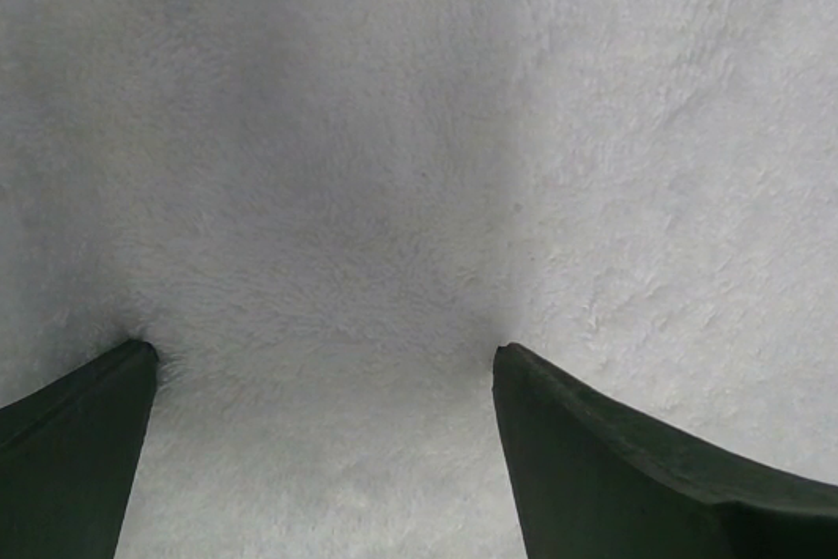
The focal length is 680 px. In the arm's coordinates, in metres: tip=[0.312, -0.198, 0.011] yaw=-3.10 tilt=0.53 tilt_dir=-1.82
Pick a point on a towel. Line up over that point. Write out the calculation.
Towel: pixel (333, 137)
Going straight down, the gripper lands at: (318, 345)
Error right in the picture: about 0.004 m
Error up in the picture: about 0.048 m
Picture right, in the arm's axes = (cos(yaw), sin(yaw)) = (cos(-3.10), sin(-3.10)) = (-0.999, -0.042)
Picture up, in the arm's axes = (-sin(yaw), cos(yaw)) = (0.042, -0.999)
Move = error right * picture right + error up * picture up = 0.004 * (-0.999, -0.042) + 0.048 * (0.042, -0.999) = (-0.002, -0.048) m
New position = tip + move = (0.312, -0.198) + (-0.002, -0.048) = (0.310, -0.246) m
Distance to move = sqrt((-0.002)^2 + (-0.048)^2) = 0.048 m
Lined up already (within 0.02 m)? 0.048 >= 0.02, so no
